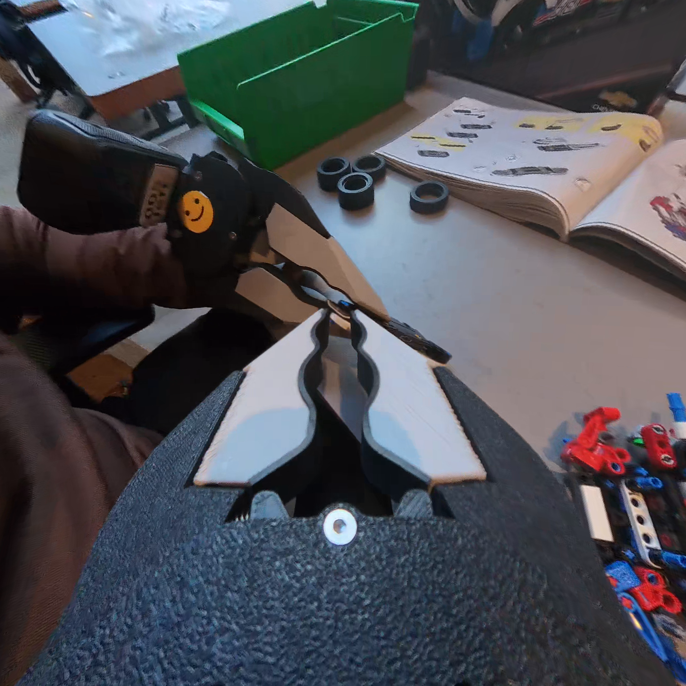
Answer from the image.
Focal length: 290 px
distance from the spot at pixel column 151, row 119 to the spot at pixel column 412, row 416 (inches) = 136.2
distance from the spot at pixel column 217, row 338 to the spot at pixel column 321, row 85 (inches) = 13.8
distance from the spot at pixel column 336, row 144 to the spot at pixel column 530, row 435 (inches) = 17.6
